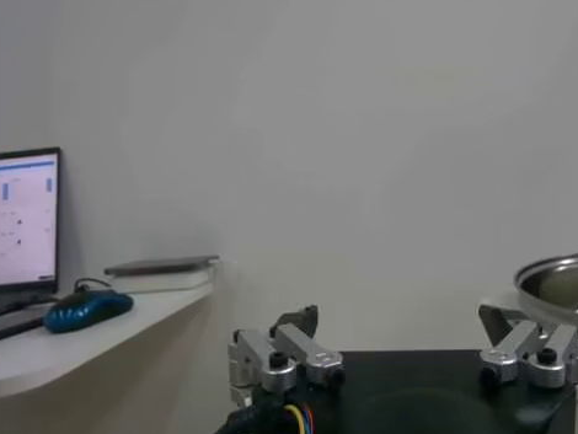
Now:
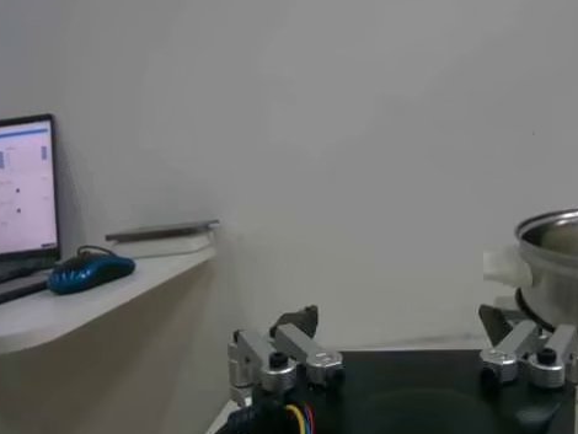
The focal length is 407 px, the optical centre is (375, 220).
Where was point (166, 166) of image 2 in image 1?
[169, 201]
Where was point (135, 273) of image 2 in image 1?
[133, 310]
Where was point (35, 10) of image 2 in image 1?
[51, 49]
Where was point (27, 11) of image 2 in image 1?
[44, 50]
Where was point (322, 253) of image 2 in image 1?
[321, 291]
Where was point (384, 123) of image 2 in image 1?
[385, 164]
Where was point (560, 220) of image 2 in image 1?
[559, 266]
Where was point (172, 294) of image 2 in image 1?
[168, 329]
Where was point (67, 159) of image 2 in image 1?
[71, 191]
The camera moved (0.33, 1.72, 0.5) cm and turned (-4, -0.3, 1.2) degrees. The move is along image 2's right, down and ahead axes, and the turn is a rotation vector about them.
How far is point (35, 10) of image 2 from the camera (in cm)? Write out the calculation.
Same point in image 1: (51, 49)
Lens distortion: small
Corrected for the turn = (51, 49) rotated by (4, 0.3, -1.2) degrees = (40, 22)
Parallax in y = 22 - 10 = 12 px
Pixels from centre = 22 - 220 = -198 px
Depth = (focal length · move down - pixels from centre · move ahead) / parallax = (407 · 1.72 - (-198) · 0.5) / 12 = (700.04 - (-99)) / 12 = 799.04 / 12 = 66.6 cm
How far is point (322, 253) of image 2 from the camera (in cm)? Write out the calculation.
Same point in image 1: (321, 291)
Lens distortion: small
Corrected for the turn = (321, 291) rotated by (4, 0.3, -1.2) degrees = (325, 263)
Parallax in y = 263 - 253 = 10 px
Pixels from centre = 263 - 220 = 43 px
Depth = (focal length · move down - pixels from centre · move ahead) / parallax = (407 · 1.72 - 43 · 0.5) / 10 = (700.04 - 21.5) / 10 = 678.54 / 10 = 67.9 cm
